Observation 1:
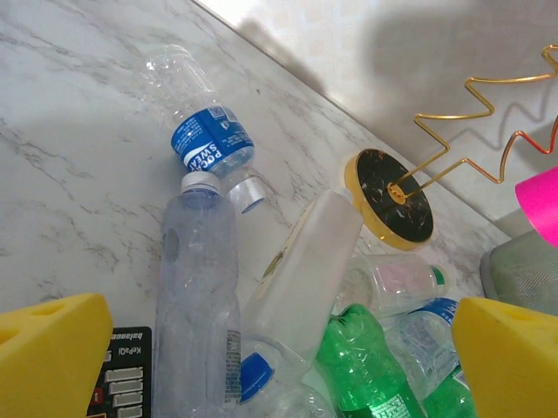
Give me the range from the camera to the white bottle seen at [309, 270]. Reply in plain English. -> Close to 278 mm.
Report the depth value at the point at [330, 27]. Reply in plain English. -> Approximately 468 mm.
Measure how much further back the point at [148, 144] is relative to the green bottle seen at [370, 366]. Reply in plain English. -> by 50 mm
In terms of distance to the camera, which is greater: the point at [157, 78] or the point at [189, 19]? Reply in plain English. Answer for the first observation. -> The point at [189, 19] is the farther one.
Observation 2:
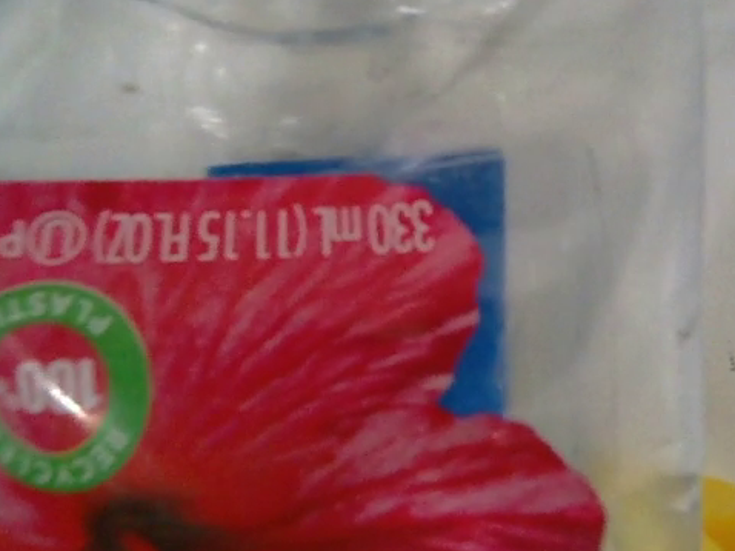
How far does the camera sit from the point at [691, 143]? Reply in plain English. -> The camera is 85 mm from the point at [691, 143].
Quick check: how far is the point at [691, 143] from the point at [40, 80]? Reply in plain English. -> I get 93 mm.
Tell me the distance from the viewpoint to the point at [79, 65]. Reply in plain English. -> Close to 84 mm.
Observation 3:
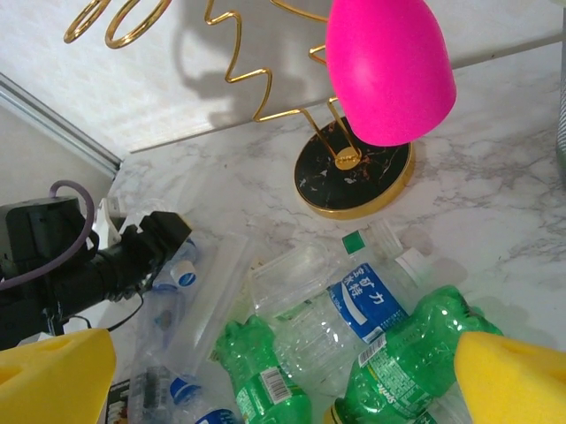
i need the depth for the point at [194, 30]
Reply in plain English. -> Its depth is about 480 mm.
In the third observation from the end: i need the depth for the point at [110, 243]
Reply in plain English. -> Maybe 252 mm.
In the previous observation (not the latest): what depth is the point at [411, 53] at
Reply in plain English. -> It's 83 mm away.
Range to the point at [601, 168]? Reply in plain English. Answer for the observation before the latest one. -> Close to 85 mm.
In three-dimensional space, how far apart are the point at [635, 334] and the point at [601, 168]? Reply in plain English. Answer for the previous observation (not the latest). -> Somewhere around 25 mm.
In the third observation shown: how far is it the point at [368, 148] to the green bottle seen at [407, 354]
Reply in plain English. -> About 252 mm, straight-line.
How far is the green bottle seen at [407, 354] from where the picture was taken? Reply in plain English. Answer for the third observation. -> Roughly 260 mm.
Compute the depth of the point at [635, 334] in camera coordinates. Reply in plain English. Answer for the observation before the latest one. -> Close to 89 mm.
